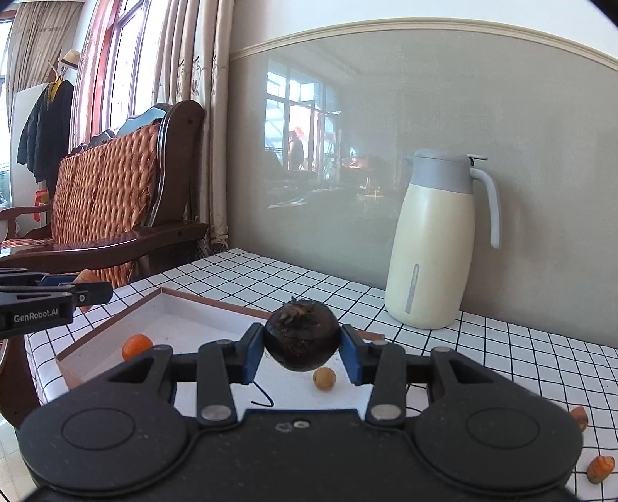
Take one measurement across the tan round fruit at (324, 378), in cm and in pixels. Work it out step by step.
Actual span ≈ 2.6 cm
Edge pixels: (316, 387), (333, 370)
Apparent span = √((333 − 316)² + (387 − 370)²) = 24 px
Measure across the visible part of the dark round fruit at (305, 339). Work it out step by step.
Actual span ≈ 3.6 cm
Edge pixels: (280, 307), (324, 363)
Apparent span = √((324 − 280)² + (363 − 307)²) = 71 px
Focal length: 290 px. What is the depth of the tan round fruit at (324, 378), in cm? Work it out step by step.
Distance = focal length × actual span / apparent span = 290 × 2.6 / 24 = 31.4 cm
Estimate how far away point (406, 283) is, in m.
0.420
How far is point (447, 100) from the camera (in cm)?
42.8
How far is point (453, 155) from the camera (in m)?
0.348
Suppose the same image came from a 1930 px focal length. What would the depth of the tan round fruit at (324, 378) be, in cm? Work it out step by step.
Distance = focal length × actual span / apparent span = 1930 × 2.6 / 24 = 209.1 cm
